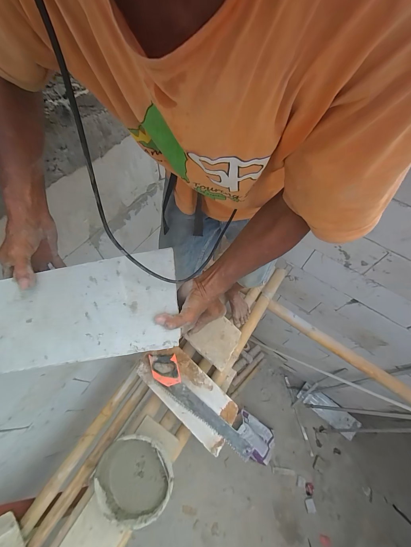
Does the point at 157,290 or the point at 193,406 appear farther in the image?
the point at 193,406

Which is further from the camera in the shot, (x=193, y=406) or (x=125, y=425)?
(x=125, y=425)

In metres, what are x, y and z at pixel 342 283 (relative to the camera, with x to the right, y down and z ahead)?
(0.762, 0.054, 1.283)

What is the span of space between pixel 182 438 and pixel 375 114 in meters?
1.217

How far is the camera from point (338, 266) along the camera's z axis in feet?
3.966

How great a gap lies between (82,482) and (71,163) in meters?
1.266

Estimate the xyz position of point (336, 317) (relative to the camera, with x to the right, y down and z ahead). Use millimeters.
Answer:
(875, 294, 1536)

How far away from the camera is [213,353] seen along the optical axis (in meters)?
1.041

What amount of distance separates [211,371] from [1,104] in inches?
43.29

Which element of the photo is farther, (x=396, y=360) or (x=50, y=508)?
(x=396, y=360)

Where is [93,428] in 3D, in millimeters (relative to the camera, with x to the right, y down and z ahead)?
(-516, 715, 1056)

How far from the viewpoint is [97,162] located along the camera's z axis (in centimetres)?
58.0

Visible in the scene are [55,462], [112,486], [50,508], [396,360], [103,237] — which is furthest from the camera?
[396,360]

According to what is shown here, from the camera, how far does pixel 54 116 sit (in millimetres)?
452

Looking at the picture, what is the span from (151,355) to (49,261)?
0.710 meters

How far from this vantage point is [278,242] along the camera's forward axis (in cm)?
34.9

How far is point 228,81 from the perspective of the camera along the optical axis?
174 millimetres

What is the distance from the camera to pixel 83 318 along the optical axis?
36.2 cm

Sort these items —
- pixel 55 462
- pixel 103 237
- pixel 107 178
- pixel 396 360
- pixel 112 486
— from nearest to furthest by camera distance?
pixel 107 178 → pixel 103 237 → pixel 112 486 → pixel 55 462 → pixel 396 360

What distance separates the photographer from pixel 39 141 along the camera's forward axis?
0.359 meters

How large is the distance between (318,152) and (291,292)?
1.538 metres

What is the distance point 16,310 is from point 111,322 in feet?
0.433

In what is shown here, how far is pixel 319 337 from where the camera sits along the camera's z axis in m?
1.226
